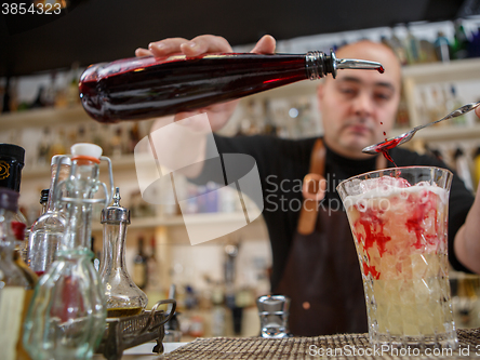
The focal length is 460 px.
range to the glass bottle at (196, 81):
46.0 cm.
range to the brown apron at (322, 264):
92.3 cm.
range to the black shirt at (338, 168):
91.5 cm.
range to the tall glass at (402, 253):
41.2 cm.
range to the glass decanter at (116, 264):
42.8 cm.
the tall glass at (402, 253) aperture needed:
8.0 cm.
